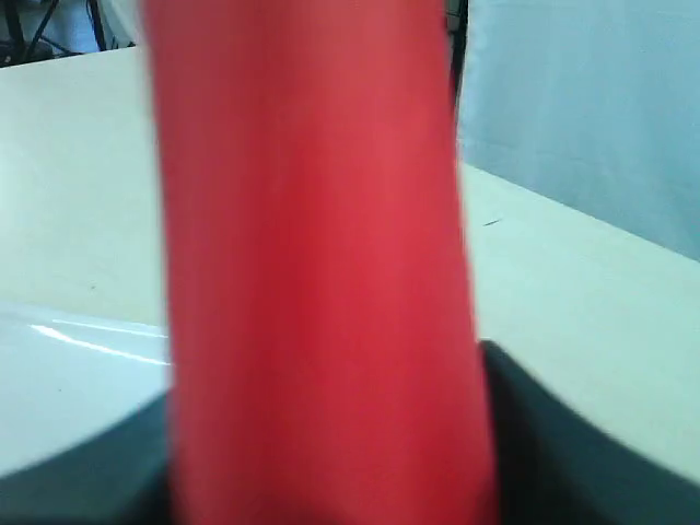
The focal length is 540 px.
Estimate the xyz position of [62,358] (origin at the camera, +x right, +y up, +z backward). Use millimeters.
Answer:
(-159, -65, -302)

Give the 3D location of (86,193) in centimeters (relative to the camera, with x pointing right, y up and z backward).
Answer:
(-21.6, 3.9, -44.9)

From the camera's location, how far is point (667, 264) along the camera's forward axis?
1.393 feet

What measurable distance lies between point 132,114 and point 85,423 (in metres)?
0.40

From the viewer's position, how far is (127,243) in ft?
1.30

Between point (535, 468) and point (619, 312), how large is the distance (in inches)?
13.63

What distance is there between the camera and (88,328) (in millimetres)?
322

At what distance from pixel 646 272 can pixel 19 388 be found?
42.2cm

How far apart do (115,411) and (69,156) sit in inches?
12.17

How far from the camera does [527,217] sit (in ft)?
1.53

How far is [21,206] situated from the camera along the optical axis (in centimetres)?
42.7

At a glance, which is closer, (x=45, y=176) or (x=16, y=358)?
(x=16, y=358)

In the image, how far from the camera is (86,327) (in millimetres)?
323

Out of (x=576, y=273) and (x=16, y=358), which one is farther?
(x=576, y=273)

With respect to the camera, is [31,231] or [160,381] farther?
[31,231]

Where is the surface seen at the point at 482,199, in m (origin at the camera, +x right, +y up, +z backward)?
(0.121, 0.037, -0.487)

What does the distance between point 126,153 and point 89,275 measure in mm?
186

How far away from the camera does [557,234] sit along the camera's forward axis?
0.45 metres

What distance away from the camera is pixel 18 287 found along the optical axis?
0.35 m

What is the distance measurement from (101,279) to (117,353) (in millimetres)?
73

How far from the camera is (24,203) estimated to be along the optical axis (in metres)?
0.43
